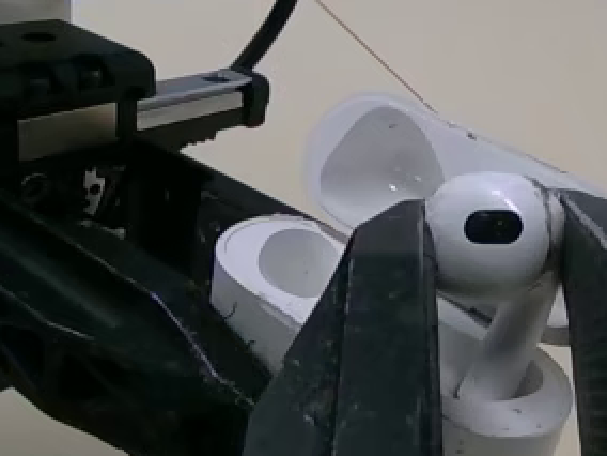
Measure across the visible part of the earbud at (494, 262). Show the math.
Physical size ≈ 2.8 cm
Edge pixels: (494, 174), (494, 399)
Size in the image = 399 - 174 = 225 px
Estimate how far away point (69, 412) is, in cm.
10.5
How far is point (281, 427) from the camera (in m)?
0.064
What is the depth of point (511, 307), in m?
0.096
